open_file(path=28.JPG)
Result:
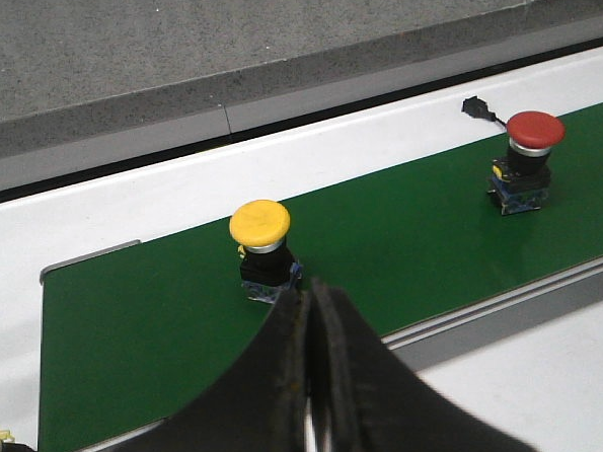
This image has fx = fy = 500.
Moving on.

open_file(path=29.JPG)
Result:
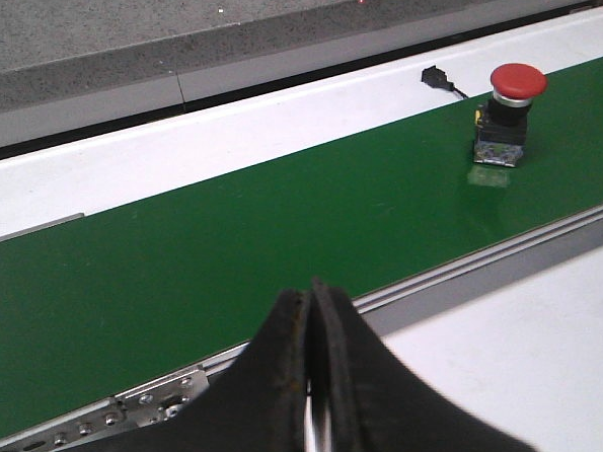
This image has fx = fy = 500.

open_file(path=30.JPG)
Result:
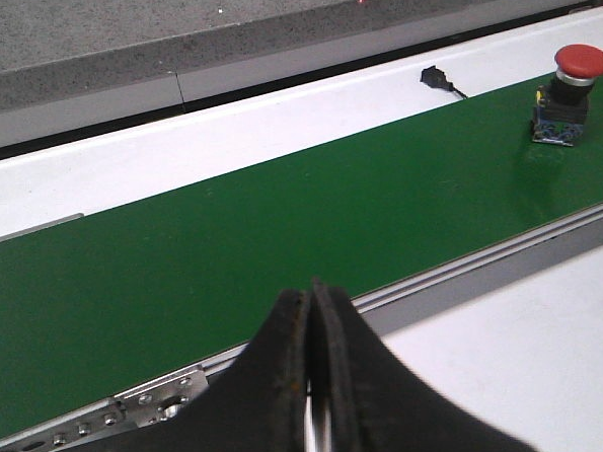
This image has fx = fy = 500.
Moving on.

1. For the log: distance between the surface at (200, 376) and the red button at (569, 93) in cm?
~33.7 cm
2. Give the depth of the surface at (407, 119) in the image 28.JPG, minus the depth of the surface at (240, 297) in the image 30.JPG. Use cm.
25.6 cm
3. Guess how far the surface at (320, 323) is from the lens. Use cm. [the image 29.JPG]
~10.5 cm
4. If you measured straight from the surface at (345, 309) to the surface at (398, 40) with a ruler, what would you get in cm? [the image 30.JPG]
~57.1 cm
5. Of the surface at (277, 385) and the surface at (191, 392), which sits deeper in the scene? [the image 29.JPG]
the surface at (191, 392)
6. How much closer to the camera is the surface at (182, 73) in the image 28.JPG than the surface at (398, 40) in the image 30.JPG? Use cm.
8.8 cm
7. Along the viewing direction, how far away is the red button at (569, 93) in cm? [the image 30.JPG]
~37.8 cm
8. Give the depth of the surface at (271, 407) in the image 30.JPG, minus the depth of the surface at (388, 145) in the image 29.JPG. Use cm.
-34.8 cm
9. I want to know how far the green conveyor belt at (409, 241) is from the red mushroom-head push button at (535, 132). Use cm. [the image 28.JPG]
~11.7 cm
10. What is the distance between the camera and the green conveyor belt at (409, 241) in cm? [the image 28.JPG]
~38.0 cm
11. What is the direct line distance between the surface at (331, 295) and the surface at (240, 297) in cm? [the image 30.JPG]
~23.1 cm
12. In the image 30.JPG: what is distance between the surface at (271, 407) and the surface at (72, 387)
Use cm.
~27.3 cm
